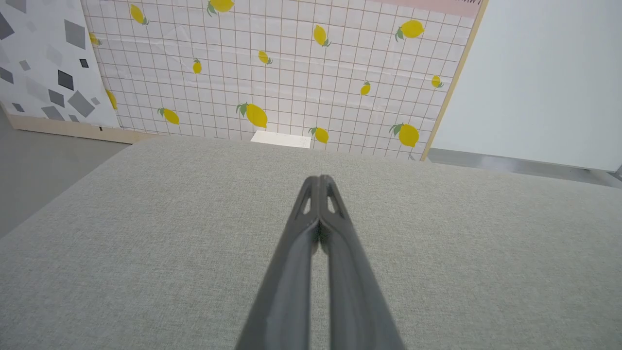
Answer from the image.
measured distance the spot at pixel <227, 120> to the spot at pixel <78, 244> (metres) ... 0.767
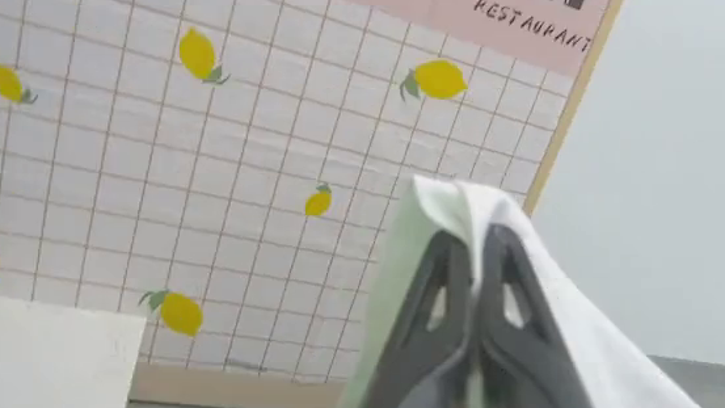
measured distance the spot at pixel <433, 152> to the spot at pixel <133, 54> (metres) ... 0.377
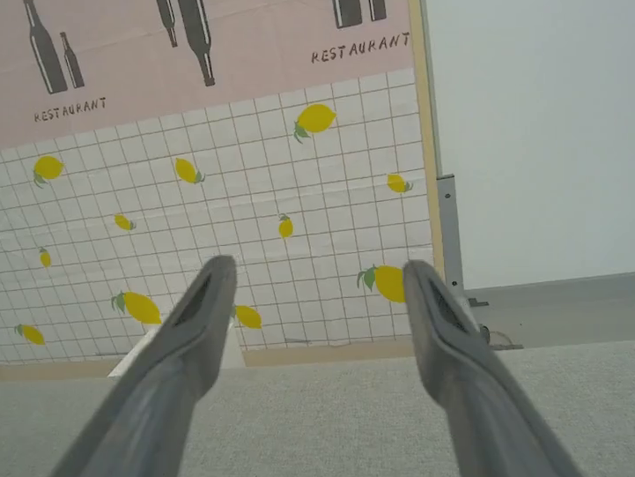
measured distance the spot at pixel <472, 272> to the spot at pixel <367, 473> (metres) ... 0.847
